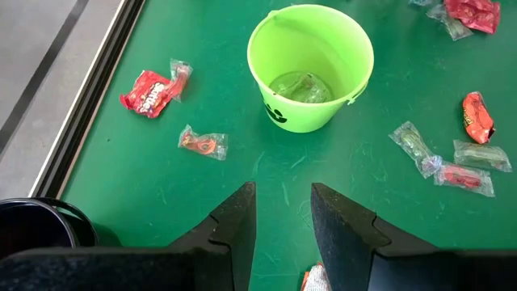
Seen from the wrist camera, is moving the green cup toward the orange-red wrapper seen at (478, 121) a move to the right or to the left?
right

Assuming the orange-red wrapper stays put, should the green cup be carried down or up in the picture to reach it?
down

